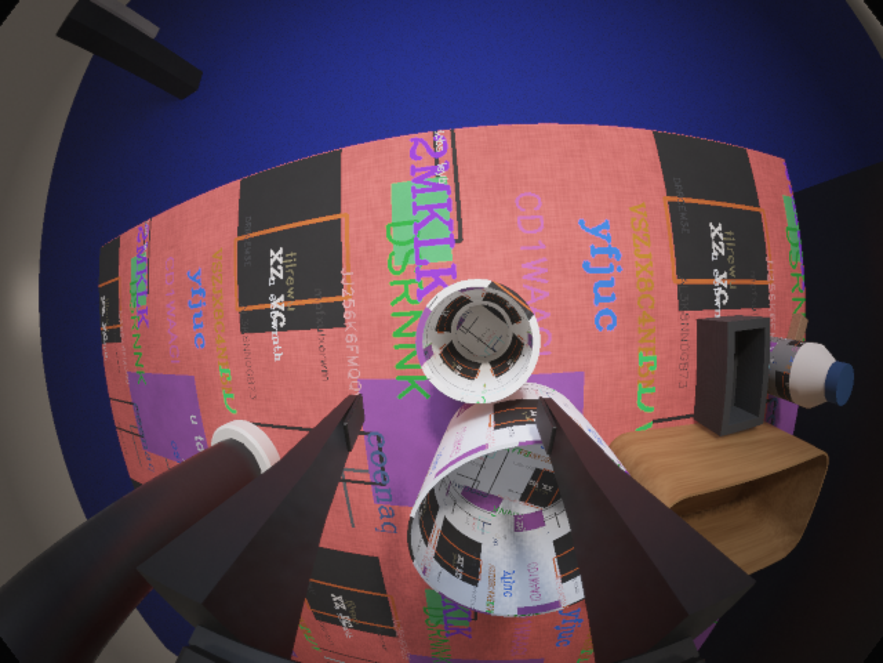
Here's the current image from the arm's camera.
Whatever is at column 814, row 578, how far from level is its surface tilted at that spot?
90°
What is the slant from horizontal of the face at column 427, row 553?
90°
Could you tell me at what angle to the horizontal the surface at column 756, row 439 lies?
90°
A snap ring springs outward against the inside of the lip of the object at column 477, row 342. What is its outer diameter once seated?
57 millimeters
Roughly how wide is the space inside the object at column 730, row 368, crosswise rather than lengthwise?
37 millimeters
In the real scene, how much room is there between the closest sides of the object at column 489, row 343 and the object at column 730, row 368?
154 millimeters
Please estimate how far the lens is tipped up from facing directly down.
10°
